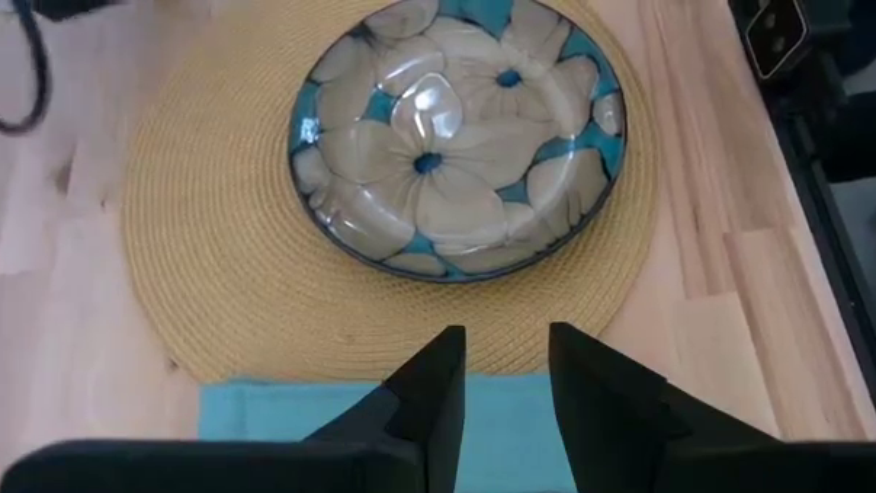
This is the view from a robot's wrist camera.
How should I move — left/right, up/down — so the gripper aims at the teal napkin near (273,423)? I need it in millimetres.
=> left by 117, then down by 116
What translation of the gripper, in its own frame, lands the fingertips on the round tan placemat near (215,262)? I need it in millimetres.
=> left by 175, then down by 47, then forward by 195
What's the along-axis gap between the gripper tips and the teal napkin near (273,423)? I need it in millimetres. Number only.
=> 119
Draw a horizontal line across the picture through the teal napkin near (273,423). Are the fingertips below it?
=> no
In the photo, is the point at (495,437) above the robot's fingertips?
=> no
